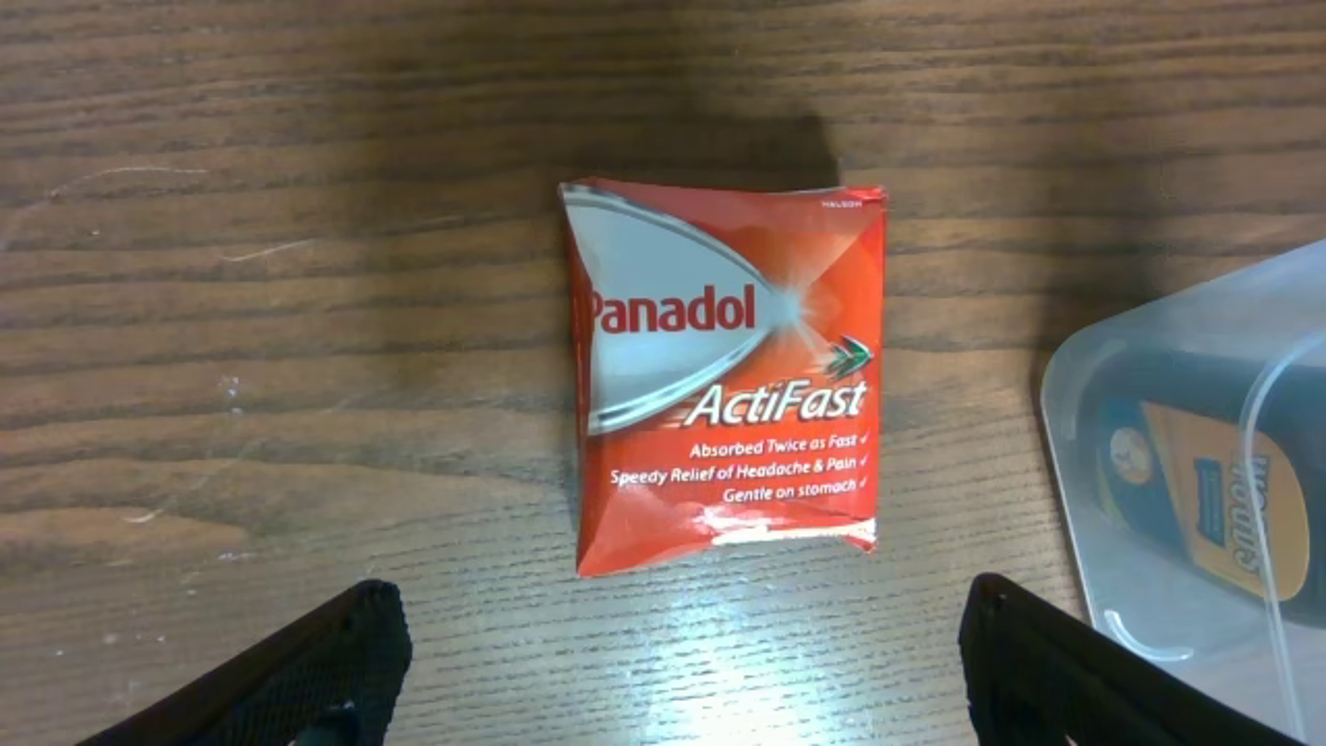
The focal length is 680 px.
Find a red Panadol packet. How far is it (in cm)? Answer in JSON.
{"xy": [726, 278], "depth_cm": 13.7}
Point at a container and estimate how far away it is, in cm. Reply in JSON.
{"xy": [1186, 384], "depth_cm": 14.8}
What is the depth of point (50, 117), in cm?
15.3
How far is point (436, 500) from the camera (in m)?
0.17
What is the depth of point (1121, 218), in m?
0.18
